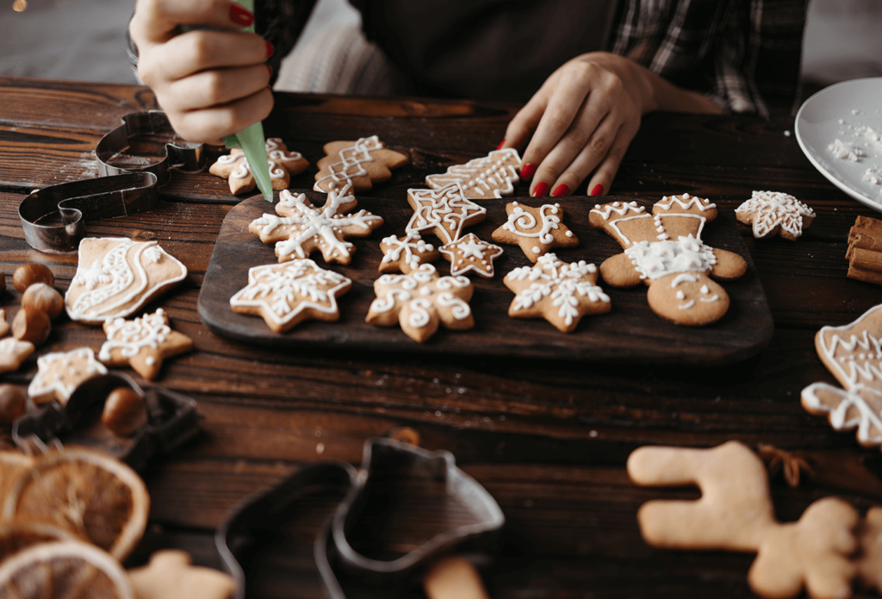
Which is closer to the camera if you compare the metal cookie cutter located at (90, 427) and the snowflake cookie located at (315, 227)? The metal cookie cutter is the nearer one.
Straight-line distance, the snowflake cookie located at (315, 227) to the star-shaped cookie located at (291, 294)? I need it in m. Estimated: 0.066m.
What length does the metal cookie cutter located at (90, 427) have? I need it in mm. 94mm or so.
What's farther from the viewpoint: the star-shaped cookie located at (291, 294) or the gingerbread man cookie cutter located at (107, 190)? I'd go with the gingerbread man cookie cutter.
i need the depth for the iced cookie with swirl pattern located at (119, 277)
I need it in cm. Close to 43.8cm.
